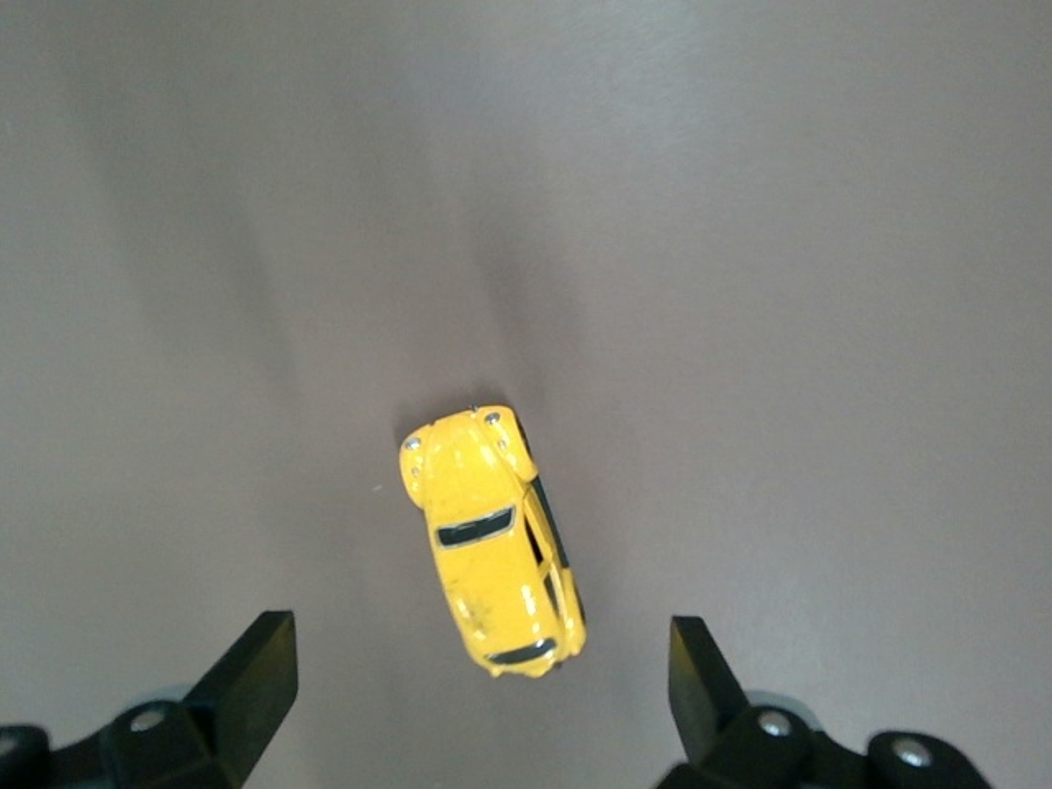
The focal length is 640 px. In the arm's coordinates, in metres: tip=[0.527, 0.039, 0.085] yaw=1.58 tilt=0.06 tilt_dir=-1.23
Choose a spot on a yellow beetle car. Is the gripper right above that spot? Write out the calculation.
Yellow beetle car: pixel (490, 536)
Spot straight below the gripper: (505, 552)
Gap right in the picture: about -0.005 m
Gap up in the picture: about 0.005 m
Picture right, in the arm's axes = (cos(yaw), sin(yaw)) = (cos(1.58), sin(1.58)) = (-0.009, 1.000)
Picture up, in the arm's axes = (-sin(yaw), cos(yaw)) = (-1.000, -0.009)
Move = gap right * picture right + gap up * picture up = -0.005 * (-0.009, 1.000) + 0.005 * (-1.000, -0.009) = (-0.005, -0.005) m
Goal = tip + move = (0.527, 0.039) + (-0.005, -0.005) = (0.522, 0.034) m
Distance to move = sqrt((-0.005)^2 + (-0.005)^2) = 0.007 m
Lined up (within 0.02 m)? 0.007 < 0.02, so yes
